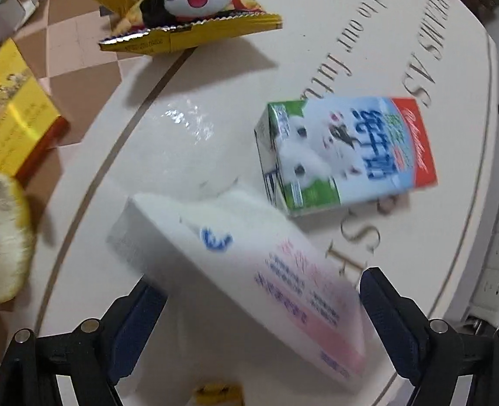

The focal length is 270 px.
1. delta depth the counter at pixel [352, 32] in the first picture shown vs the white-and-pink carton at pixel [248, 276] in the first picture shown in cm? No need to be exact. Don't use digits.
Five centimetres
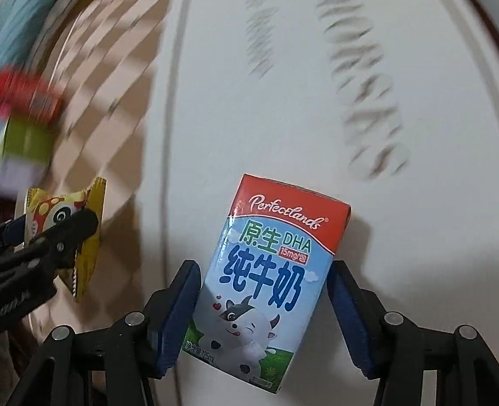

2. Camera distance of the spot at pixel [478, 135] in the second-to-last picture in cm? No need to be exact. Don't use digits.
Fifteen centimetres
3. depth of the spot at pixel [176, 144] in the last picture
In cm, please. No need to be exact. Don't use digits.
Eighteen centimetres
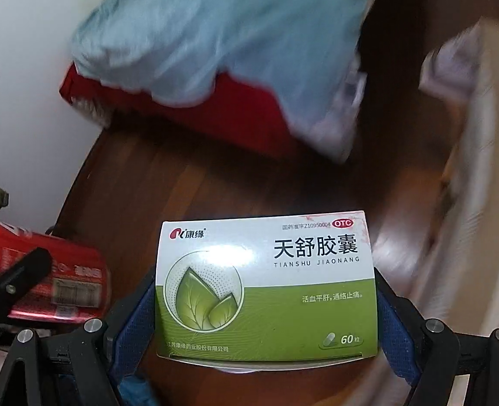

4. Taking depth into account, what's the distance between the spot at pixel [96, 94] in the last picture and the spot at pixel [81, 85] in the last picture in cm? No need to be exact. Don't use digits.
Fifteen centimetres
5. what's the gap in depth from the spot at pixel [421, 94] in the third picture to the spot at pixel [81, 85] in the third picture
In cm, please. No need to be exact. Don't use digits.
Forty-three centimetres
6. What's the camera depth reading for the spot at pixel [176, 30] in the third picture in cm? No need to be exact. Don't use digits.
Thirty-six centimetres
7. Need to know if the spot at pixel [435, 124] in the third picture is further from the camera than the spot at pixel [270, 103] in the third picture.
Yes
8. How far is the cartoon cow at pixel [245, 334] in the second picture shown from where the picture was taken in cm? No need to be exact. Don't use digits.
Nine centimetres
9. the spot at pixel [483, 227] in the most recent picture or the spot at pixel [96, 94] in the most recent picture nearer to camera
The spot at pixel [483, 227] in the most recent picture
